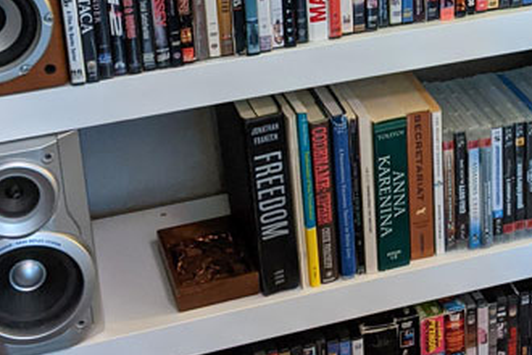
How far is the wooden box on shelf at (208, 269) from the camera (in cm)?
174.2
